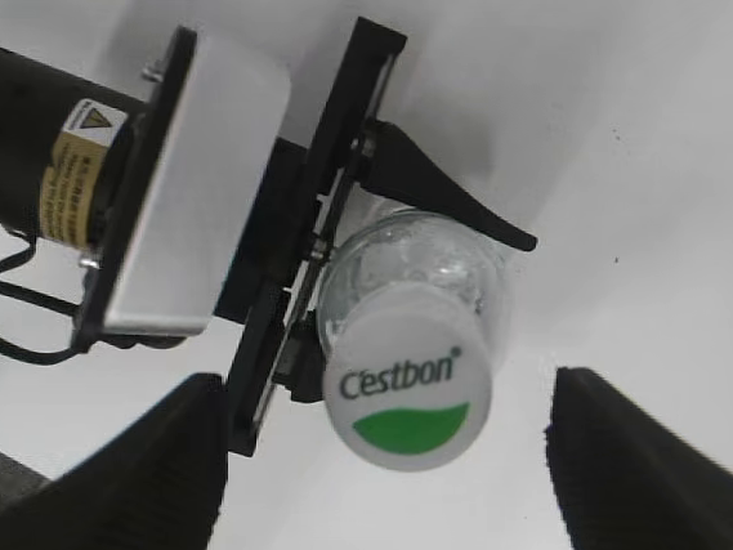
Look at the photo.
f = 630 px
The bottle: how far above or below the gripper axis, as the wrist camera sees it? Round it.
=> 0.02m up
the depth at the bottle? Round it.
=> 0.11m
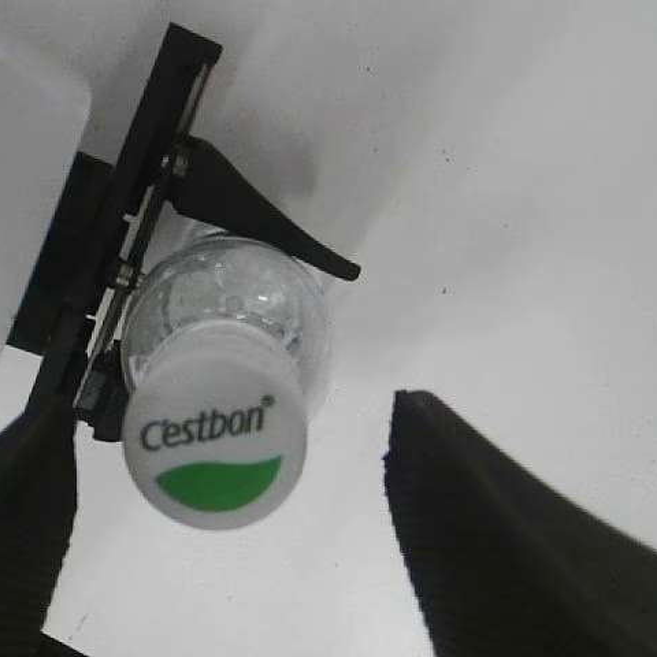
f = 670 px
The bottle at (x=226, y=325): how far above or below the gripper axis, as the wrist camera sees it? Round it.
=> 0.02m up
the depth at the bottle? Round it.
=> 0.13m
